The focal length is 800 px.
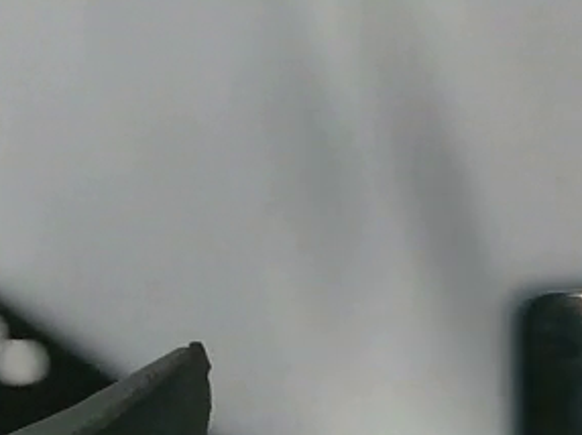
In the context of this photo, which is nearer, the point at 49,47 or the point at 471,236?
the point at 471,236

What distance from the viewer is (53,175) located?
29.4 cm

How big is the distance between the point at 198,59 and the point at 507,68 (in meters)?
0.106

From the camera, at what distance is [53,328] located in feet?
0.961

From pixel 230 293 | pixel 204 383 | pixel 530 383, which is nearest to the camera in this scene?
pixel 204 383

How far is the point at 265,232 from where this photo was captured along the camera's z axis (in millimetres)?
280

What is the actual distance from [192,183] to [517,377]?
13.0cm

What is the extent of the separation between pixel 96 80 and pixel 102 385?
0.105 meters

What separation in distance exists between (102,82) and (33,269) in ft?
0.227

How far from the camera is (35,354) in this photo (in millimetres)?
294

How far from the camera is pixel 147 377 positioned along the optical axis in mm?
129

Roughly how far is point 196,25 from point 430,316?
12.8 centimetres

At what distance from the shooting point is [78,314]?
0.957 feet

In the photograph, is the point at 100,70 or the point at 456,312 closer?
the point at 456,312

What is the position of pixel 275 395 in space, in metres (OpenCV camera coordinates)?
(-0.005, 0.062, 0.279)

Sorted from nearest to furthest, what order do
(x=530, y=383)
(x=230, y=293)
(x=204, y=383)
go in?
(x=204, y=383), (x=530, y=383), (x=230, y=293)

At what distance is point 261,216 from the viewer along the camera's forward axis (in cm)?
28.0

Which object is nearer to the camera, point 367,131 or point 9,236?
point 367,131

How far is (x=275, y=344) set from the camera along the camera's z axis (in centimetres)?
27.9

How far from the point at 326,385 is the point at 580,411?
88 millimetres

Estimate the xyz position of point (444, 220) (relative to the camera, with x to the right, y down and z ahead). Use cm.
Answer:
(5.3, 0.1, 26.9)

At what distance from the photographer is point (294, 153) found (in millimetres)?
279

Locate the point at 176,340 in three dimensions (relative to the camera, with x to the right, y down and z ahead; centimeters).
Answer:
(-3.9, 4.3, 28.5)
